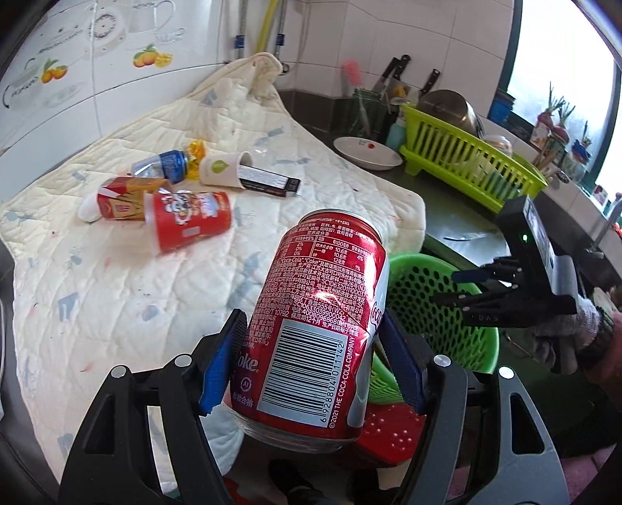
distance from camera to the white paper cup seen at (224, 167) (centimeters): 36.4
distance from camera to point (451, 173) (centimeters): 50.3
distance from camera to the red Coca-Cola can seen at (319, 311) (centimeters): 8.9
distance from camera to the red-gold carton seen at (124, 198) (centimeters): 28.2
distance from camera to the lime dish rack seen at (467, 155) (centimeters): 45.7
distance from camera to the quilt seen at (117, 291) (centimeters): 23.1
